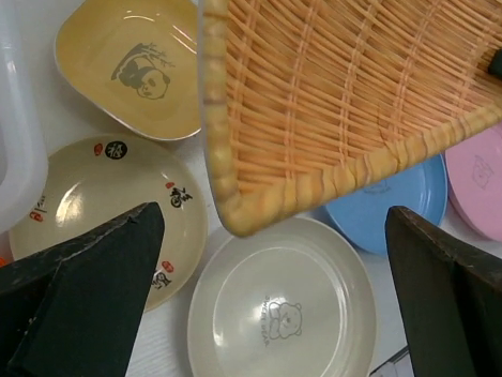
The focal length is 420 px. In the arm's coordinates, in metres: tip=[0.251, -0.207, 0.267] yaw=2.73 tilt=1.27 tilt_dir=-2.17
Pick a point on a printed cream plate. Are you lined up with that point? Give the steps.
Printed cream plate: at (282, 317)
Going straight down, the gripper lands at: (269, 215)
Error right in the image: about 0.142 m
Error up in the image: about -0.038 m
Image right, in the arm's axes = (cos(yaw), sin(yaw)) = (cos(2.73), sin(2.73)) = (-0.916, 0.400)
Image up, in the arm's axes = (-sin(yaw), cos(yaw)) = (-0.400, -0.916)
Move = error right * image right + error up * image up = 0.142 * (-0.916, 0.400) + (-0.038) * (-0.400, -0.916) = (-0.115, 0.092) m
Target = tip + move = (0.251, -0.207) + (-0.115, 0.092) = (0.136, -0.115) m
Distance to move = sqrt((-0.115)^2 + 0.092^2) = 0.147 m
Lined up (within 0.02 m)? 0.147 >= 0.02, so no
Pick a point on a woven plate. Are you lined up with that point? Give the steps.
Woven plate: at (355, 20)
Going straight down, the gripper lands at: (269, 215)
Error right in the image: about 0.039 m
Error up in the image: about 0.095 m
Image right, in the arm's axes = (cos(yaw), sin(yaw)) = (cos(2.73), sin(2.73)) = (-0.916, 0.400)
Image up, in the arm's axes = (-sin(yaw), cos(yaw)) = (-0.400, -0.916)
Move = error right * image right + error up * image up = 0.039 * (-0.916, 0.400) + 0.095 * (-0.400, -0.916) = (-0.074, -0.071) m
Target = tip + move = (0.251, -0.207) + (-0.074, -0.071) = (0.177, -0.278) m
Distance to move = sqrt((-0.074)^2 + (-0.071)^2) = 0.103 m
Lined up (within 0.02 m)? 0.103 >= 0.02, so no
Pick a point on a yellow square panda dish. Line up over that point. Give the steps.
Yellow square panda dish: at (125, 47)
Going straight down, the gripper lands at: (269, 215)
Error right in the image: about -0.033 m
Error up in the image: about 0.203 m
Image right, in the arm's axes = (cos(yaw), sin(yaw)) = (cos(2.73), sin(2.73)) = (-0.916, 0.400)
Image up, in the arm's axes = (-sin(yaw), cos(yaw)) = (-0.400, -0.916)
Move = error right * image right + error up * image up = -0.033 * (-0.916, 0.400) + 0.203 * (-0.400, -0.916) = (-0.051, -0.199) m
Target = tip + move = (0.251, -0.207) + (-0.051, -0.199) = (0.200, -0.406) m
Distance to move = sqrt((-0.051)^2 + (-0.199)^2) = 0.205 m
Already lined up (within 0.02 m)? 0.205 >= 0.02, so no
